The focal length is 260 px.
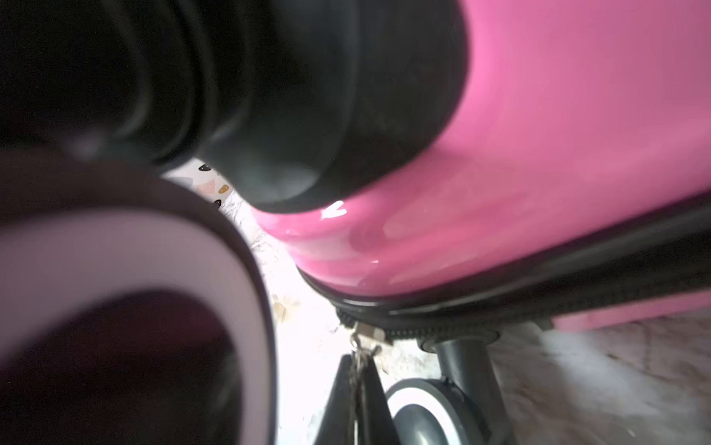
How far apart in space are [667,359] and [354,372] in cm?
14.2

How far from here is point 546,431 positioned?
0.129m

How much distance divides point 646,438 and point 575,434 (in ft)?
0.080

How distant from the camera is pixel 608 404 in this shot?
4.76 inches

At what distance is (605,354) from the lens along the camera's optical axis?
0.128 m

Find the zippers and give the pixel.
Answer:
(534,309)

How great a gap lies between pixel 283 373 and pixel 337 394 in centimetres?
20.6

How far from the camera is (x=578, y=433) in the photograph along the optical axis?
0.403 ft

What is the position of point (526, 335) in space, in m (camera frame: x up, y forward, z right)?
(-0.059, 0.150, 0.097)

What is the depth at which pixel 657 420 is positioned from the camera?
4.38 inches

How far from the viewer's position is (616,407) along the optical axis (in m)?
0.119

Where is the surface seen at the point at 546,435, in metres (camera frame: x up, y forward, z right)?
(-0.096, 0.129, 0.092)

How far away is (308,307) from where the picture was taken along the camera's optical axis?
0.880 ft

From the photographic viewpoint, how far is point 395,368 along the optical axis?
18.7 centimetres
